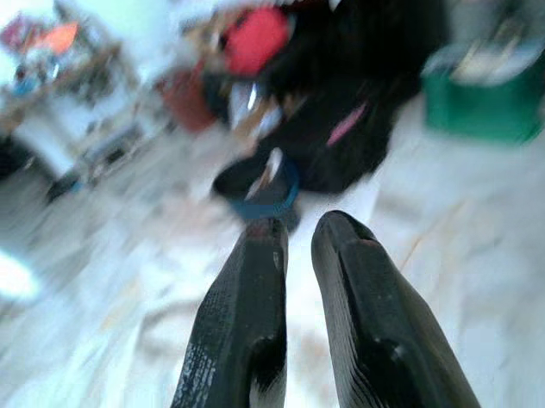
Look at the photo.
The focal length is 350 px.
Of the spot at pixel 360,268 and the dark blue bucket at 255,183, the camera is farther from the dark blue bucket at 255,183.
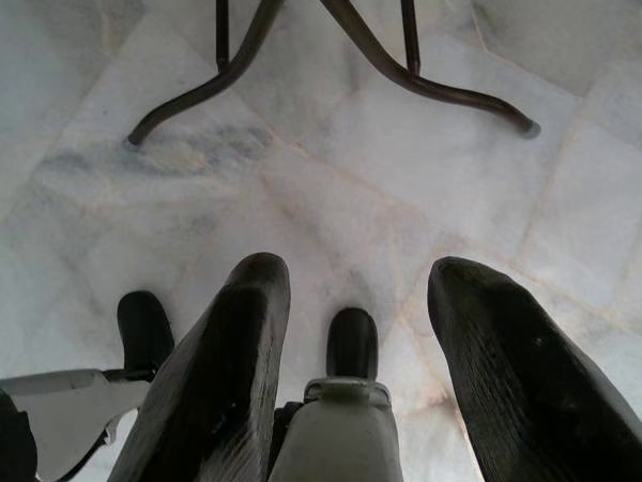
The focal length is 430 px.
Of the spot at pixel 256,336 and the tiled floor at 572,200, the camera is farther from the tiled floor at 572,200.
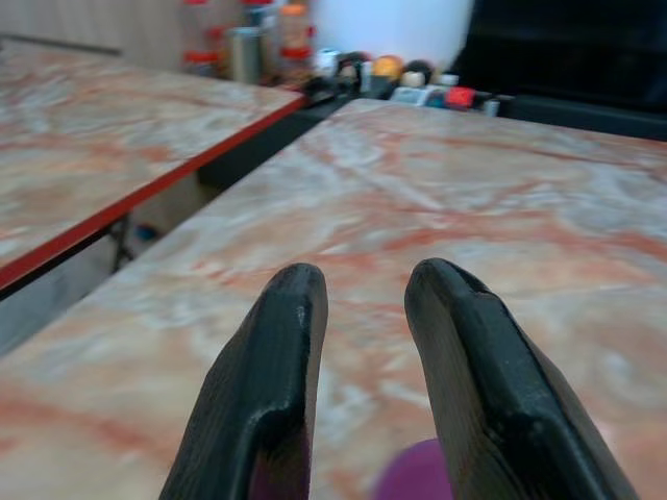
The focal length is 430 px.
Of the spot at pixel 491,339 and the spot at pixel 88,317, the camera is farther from the spot at pixel 88,317.
